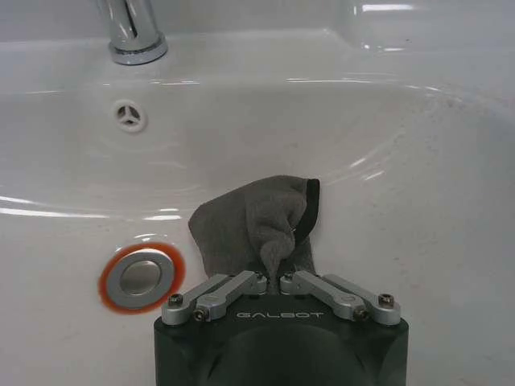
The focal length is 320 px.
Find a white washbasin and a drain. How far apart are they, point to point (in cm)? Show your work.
White washbasin: pixel (410, 153), depth ≈ 23.3 cm
Drain: pixel (129, 116), depth ≈ 25.6 cm
Difference across the image ≈ 22.1 cm
Depth difference = 25.6 − 23.3 = 2.3 cm
Distance = √(difference across the image² + depth difference²) = √(22.1² + 2.3²) = 22.2 cm
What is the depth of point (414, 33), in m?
0.258
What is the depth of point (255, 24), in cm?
29.4
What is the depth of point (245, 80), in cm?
24.7
